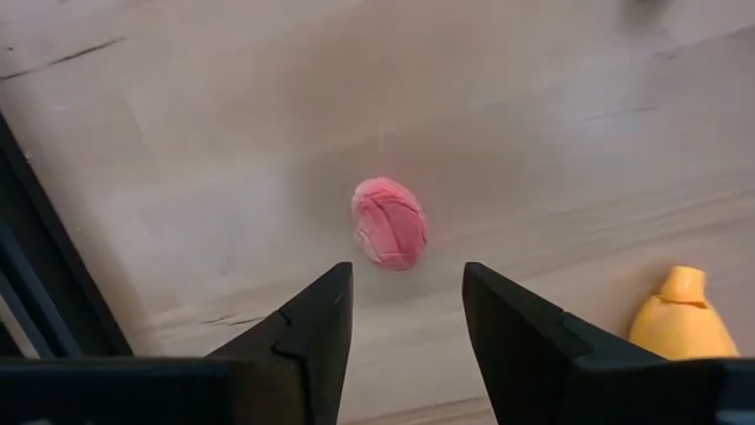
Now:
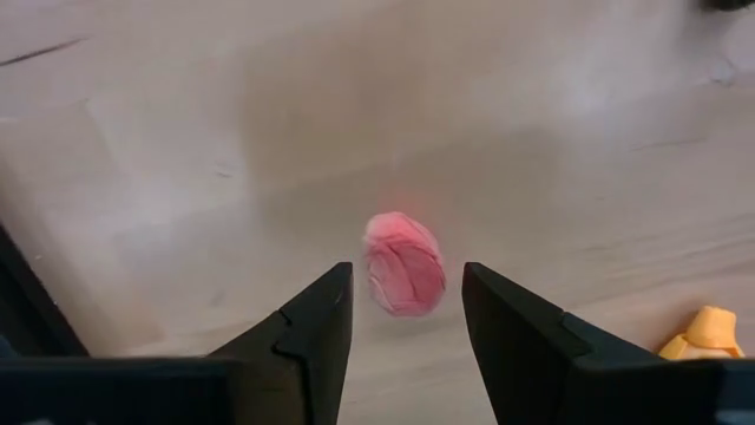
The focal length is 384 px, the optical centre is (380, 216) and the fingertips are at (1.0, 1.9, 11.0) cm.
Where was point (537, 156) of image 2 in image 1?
[508, 128]
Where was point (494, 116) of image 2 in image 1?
[470, 93]
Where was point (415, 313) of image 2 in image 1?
[401, 266]
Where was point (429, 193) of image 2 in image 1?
[413, 160]
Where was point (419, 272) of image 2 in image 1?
[401, 224]
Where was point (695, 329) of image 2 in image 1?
[667, 288]
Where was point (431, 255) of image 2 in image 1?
[412, 209]
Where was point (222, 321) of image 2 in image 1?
[233, 288]
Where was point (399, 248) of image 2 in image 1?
[383, 203]
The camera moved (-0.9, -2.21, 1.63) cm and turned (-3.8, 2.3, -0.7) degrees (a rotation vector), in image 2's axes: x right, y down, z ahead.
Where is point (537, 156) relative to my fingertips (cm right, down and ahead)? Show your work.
Same point in image 1: (508, 128)
Lens distortion: small
Without the rotation = (508, 128) rotated by (3.8, -2.3, 0.7) degrees = (494, 104)
Parallax in y = 104 - 156 = -52 px
Pixels from centre = 104 - 216 = -112 px
Depth = (focal length * move down - pixels from centre * move ahead) / parallax = (384 * (-2.21) - (-112) * 1.63) / (-52) = (-848.64 - (-182.56)) / (-52) = -666.08 / (-52) = 12.8 cm
Right of the camera = (x - centre x) * depth / focal length = (537 - 380) * 12.8 / 384 = 5.2 cm
Down from the camera = (y - centre y) * depth / focal length = (156 - 216) * 12.8 / 384 = -2.0 cm
Offset = (right, down, depth) - fingertips = (5.2, -2.0, 12.8) - (1.0, 1.9, 11.0) = (4.2, -3.9, 1.8) cm
Between the fingers? no
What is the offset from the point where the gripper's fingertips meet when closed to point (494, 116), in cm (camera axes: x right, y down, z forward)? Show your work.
Same point in image 1: (470, 93)
Lens distortion: small
Without the rotation = (470, 93) rotated by (3.8, -2.3, 0.7) degrees = (457, 67)
Parallax in y = 67 - 116 = -49 px
Pixels from centre = 67 - 216 = -149 px
Depth = (focal length * move down - pixels from centre * move ahead) / parallax = (384 * (-2.21) - (-149) * 1.63) / (-49) = (-848.64 - (-242.87)) / (-49) = -605.77 / (-49) = 12.4 cm
Right of the camera = (x - centre x) * depth / focal length = (494 - 380) * 12.4 / 384 = 3.7 cm
Down from the camera = (y - centre y) * depth / focal length = (116 - 216) * 12.4 / 384 = -3.2 cm
Offset = (right, down, depth) - fingertips = (3.7, -3.2, 12.4) - (1.0, 1.9, 11.0) = (2.7, -5.1, 1.4) cm
Between the fingers? no
